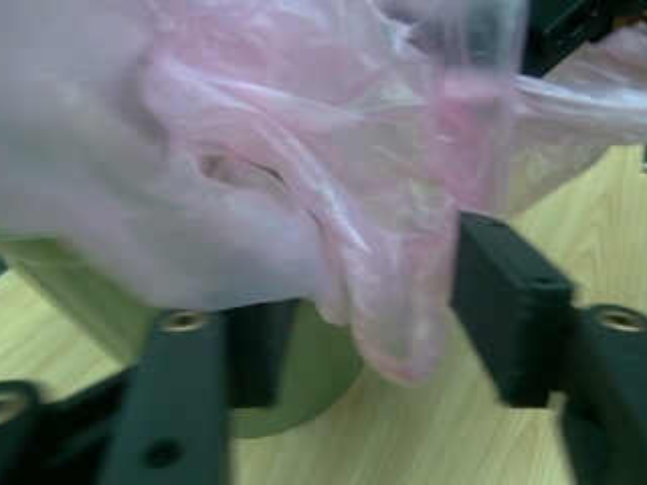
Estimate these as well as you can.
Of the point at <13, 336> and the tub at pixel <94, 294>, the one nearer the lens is the tub at pixel <94, 294>.
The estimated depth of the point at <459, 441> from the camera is 0.249 m.
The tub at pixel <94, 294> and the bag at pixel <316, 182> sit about 0.113 m from each other.
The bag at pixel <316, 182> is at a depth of 0.101 m.
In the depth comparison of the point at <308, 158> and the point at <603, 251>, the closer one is the point at <308, 158>.
